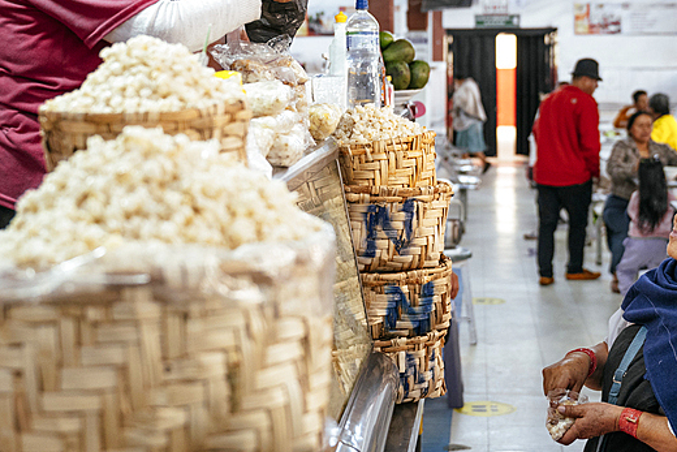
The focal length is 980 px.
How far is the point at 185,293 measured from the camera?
0.84 m

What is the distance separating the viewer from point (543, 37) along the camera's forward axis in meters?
18.6

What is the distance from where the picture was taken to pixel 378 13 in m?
8.82

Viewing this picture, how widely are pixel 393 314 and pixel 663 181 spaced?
14.4 feet

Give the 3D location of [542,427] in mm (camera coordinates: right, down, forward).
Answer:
(1032, 1017, 5037)

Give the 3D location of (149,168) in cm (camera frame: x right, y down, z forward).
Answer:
(-18, -6, 96)

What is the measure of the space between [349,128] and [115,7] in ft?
3.41

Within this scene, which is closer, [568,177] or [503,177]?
[568,177]

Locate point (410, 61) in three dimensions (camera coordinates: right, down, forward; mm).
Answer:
(329, -746, 4425)

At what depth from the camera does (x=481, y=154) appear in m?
16.7

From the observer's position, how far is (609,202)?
26.6 ft

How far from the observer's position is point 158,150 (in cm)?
99

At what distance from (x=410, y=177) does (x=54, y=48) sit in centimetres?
109

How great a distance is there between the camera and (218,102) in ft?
3.90

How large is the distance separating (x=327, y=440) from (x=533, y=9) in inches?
712

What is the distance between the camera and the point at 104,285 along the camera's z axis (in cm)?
83

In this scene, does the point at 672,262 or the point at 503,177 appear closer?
the point at 672,262

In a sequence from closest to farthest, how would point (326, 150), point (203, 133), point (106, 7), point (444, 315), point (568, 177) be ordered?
point (203, 133), point (106, 7), point (326, 150), point (444, 315), point (568, 177)

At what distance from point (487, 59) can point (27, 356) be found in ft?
60.9

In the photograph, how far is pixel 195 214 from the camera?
95cm

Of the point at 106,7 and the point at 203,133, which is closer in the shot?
the point at 203,133

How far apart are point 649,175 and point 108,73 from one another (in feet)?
18.8

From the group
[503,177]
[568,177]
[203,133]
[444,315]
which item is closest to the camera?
[203,133]
